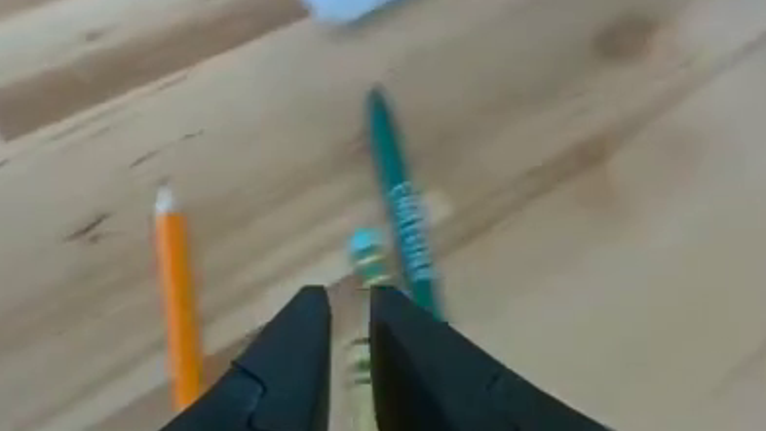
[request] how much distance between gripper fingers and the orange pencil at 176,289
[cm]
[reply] About 8.4 cm.
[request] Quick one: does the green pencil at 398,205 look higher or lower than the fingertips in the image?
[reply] Higher.
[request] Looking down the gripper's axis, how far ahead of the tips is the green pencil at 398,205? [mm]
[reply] About 94 mm.
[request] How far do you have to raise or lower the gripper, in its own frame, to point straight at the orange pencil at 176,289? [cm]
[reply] 2.8 cm down.
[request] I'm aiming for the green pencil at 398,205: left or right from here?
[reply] Right.
